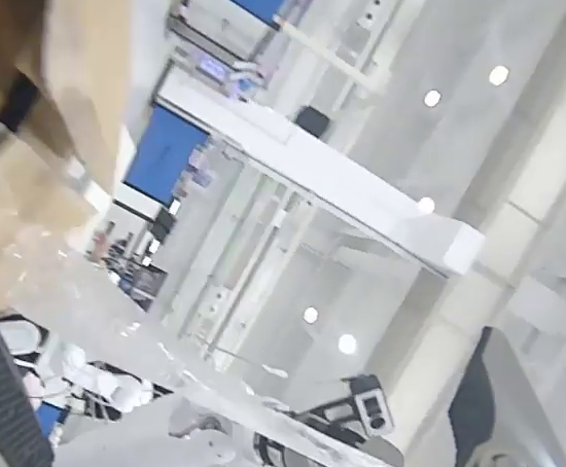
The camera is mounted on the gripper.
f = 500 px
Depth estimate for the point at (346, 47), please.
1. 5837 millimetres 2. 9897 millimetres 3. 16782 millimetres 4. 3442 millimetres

1

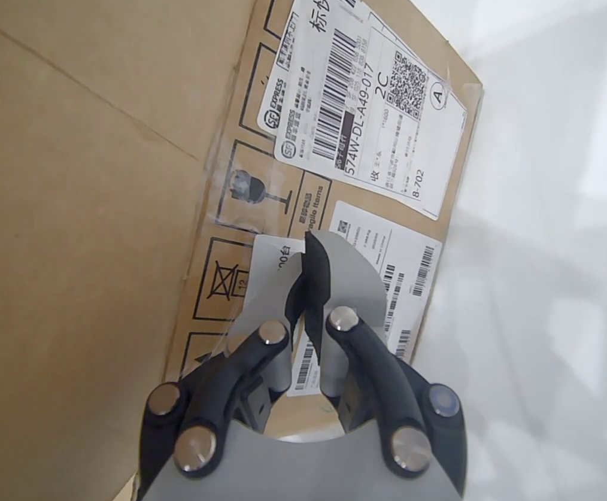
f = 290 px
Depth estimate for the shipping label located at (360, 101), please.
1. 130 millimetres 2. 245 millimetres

1

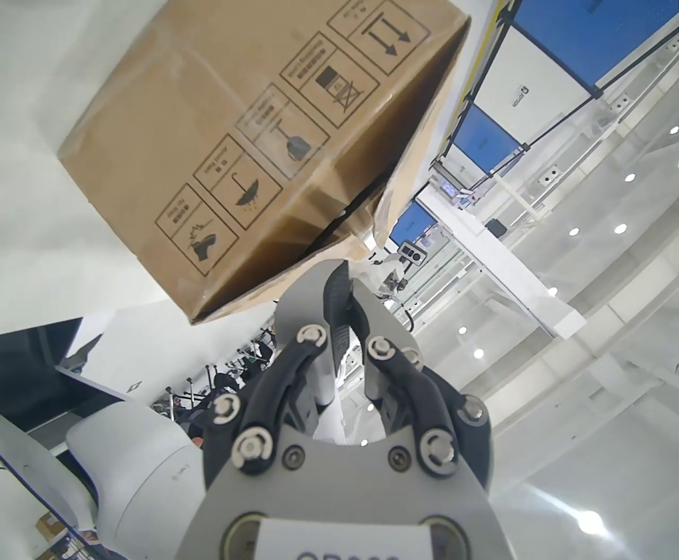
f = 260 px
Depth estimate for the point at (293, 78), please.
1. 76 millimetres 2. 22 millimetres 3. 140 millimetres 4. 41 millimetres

3

